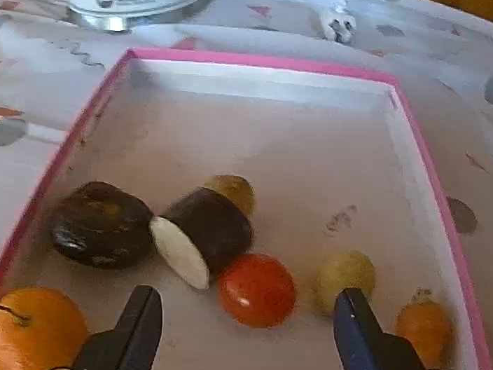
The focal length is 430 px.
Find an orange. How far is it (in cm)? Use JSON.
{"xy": [40, 340], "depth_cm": 12.5}
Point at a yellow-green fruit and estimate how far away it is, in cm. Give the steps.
Pixel: (344, 270)
Edge pixels: (314, 293), (373, 266)
Size in pixels = sqrt((373 - 314)**2 + (293 - 266)**2) = 65 px
True size ~ 2.7 cm
Depth = focal length * true size / size in pixels = 430 * 2.7 / 65 = 17.9 cm
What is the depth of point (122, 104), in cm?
27.0
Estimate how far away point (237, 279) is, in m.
0.161
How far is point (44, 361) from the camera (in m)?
0.124
